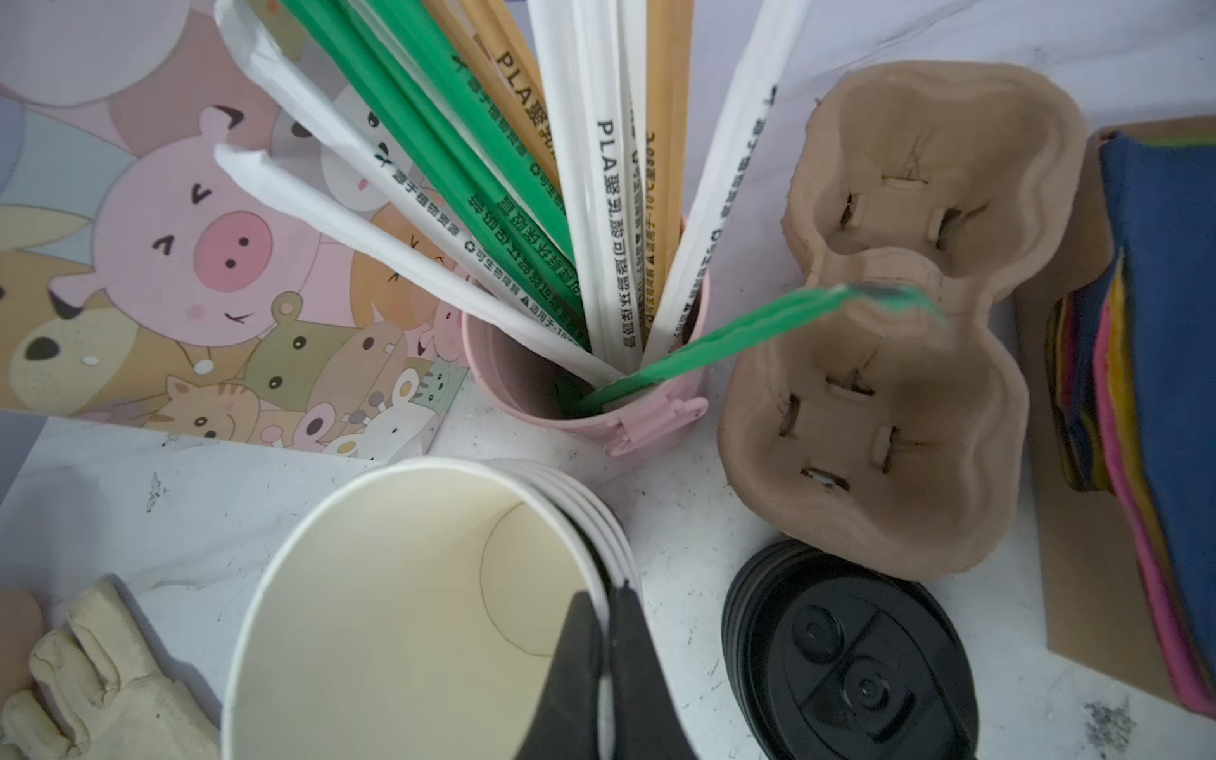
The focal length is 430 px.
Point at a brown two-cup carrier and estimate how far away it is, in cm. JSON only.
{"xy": [901, 316], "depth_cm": 18.8}
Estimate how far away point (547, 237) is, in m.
0.178
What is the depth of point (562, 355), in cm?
17.8
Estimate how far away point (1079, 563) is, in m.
0.173
